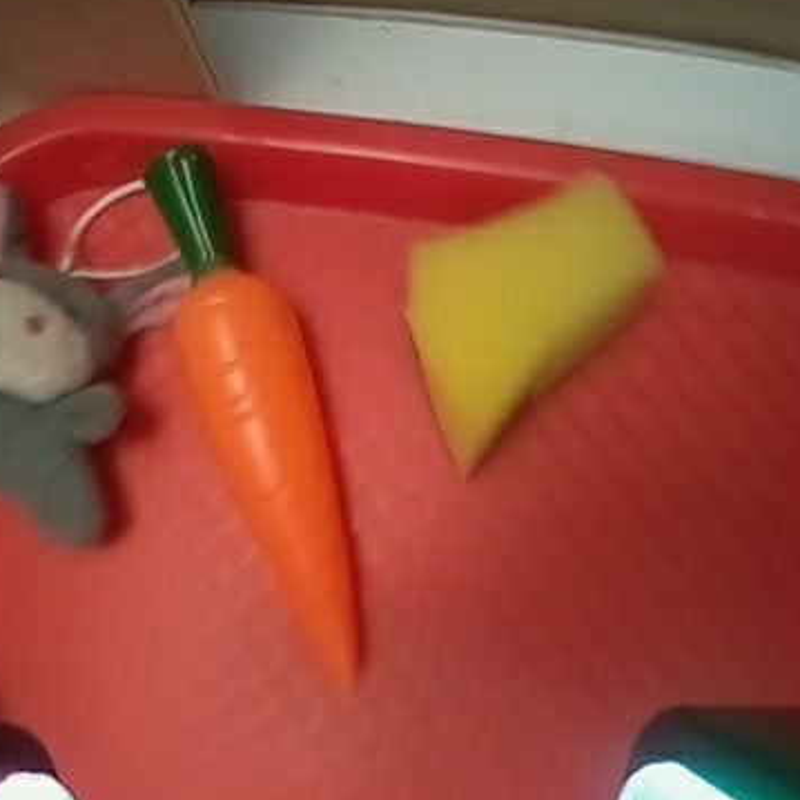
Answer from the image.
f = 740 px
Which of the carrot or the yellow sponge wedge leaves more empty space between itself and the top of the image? The carrot.
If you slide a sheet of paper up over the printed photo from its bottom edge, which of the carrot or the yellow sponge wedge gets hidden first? The carrot.
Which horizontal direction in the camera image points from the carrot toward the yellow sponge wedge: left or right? Right.
